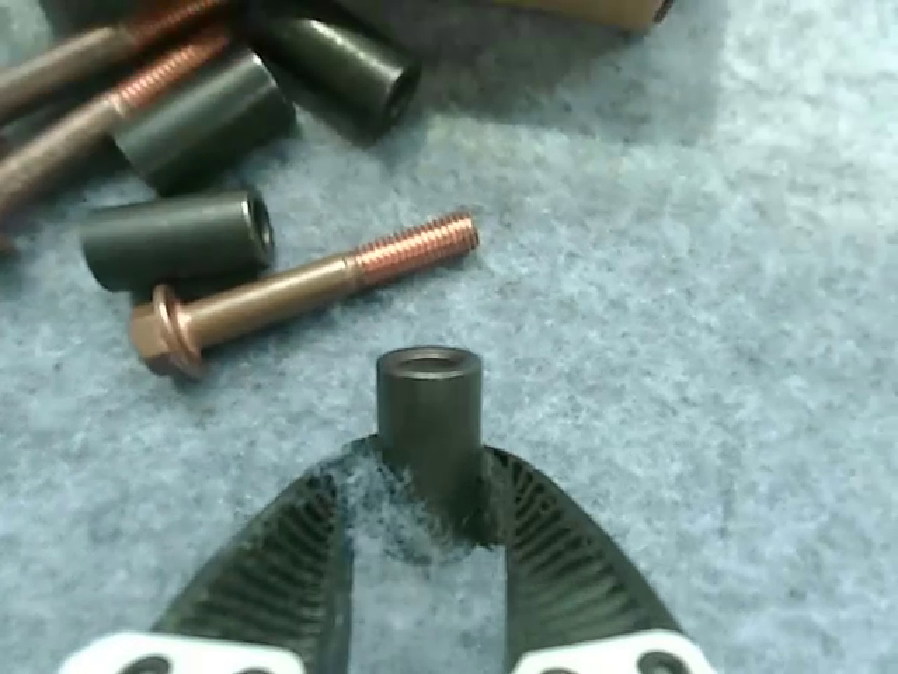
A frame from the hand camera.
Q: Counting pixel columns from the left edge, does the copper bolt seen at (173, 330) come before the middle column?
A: Yes
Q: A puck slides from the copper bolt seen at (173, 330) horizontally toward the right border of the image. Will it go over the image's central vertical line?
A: Yes
